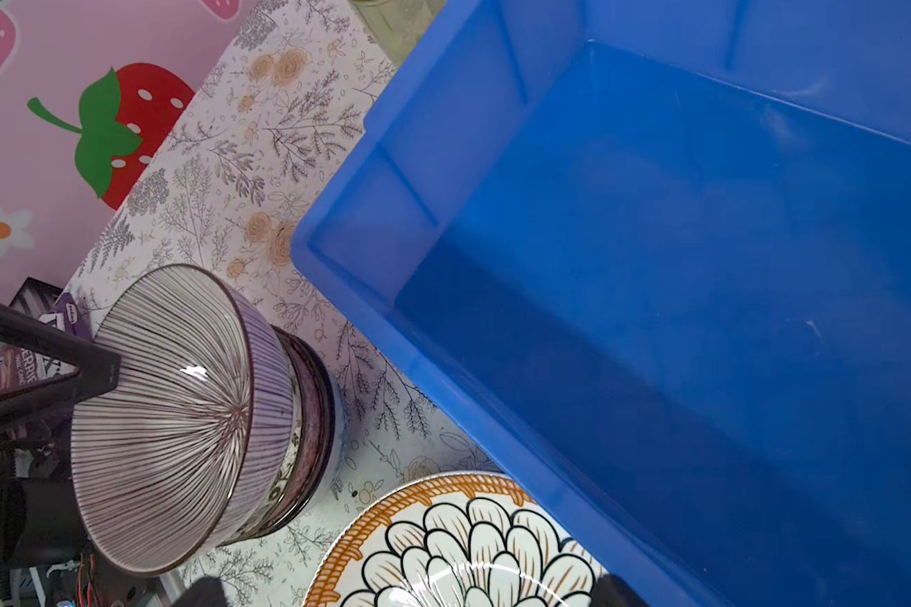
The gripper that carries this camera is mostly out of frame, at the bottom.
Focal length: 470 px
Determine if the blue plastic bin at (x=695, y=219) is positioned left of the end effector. No.
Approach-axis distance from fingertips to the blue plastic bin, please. 194 mm.
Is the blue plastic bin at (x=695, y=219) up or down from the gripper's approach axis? Up.
